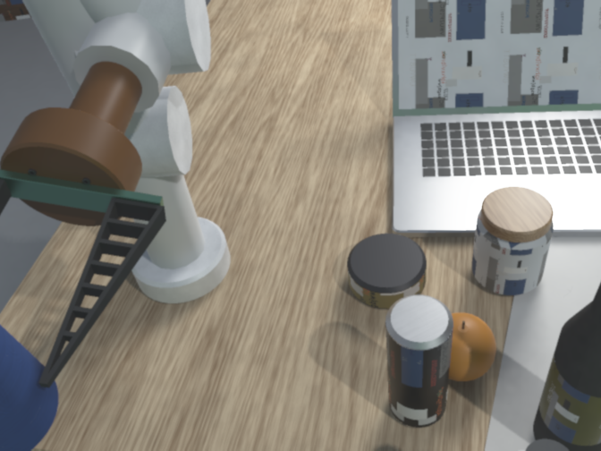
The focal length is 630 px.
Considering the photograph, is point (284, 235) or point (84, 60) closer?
point (84, 60)

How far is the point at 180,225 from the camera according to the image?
663mm

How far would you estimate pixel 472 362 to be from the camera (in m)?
0.559

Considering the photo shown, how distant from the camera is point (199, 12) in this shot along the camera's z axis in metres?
0.522

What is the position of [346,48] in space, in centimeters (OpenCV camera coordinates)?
(7.7, -29.6, 105.4)

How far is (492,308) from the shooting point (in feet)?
2.137

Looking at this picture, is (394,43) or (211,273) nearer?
(211,273)

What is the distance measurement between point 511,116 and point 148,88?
1.809ft

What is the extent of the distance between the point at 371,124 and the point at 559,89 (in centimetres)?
25.9

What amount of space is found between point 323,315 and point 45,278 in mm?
339

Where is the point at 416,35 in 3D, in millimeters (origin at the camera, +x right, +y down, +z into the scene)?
(157, -258, 850)

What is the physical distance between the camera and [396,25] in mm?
851

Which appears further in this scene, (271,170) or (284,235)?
(271,170)

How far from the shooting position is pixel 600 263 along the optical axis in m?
0.673

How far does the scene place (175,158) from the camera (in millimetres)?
580

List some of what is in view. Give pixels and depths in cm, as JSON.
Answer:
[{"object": "can", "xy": [386, 269], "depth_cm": 66.0}, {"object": "jar", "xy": [512, 240], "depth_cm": 59.9}, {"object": "laptop", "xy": [529, 116], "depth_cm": 84.8}]

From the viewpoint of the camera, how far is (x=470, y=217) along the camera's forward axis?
0.728 meters

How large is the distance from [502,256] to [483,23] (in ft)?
1.225
